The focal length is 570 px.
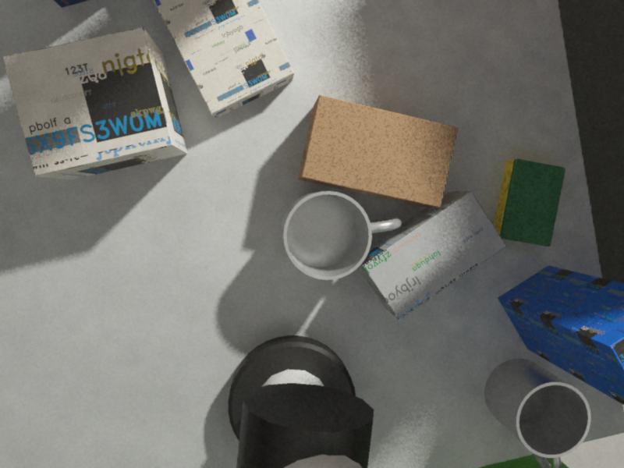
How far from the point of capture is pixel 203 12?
550mm

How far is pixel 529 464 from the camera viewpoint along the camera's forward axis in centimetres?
88.6

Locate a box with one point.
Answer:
(430,253)

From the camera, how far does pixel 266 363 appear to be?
0.58 meters

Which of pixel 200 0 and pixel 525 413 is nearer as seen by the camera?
pixel 200 0

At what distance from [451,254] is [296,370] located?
7.72 inches

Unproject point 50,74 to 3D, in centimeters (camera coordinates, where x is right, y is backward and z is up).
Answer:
(-22.5, -48.7, 13.7)

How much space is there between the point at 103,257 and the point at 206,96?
201 mm

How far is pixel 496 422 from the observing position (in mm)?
643

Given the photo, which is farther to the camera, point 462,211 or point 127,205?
point 127,205

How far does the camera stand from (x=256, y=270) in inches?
23.99

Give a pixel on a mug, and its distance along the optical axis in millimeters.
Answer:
[329,234], 609 millimeters

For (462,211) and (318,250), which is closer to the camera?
(462,211)

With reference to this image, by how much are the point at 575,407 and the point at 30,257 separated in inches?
23.10

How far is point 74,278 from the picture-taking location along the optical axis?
59.4cm

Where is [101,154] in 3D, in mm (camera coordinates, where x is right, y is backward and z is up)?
(-184, -495, 69)

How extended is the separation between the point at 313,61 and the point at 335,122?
0.336 feet

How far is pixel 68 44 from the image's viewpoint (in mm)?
487

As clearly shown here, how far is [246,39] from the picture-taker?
55.5cm
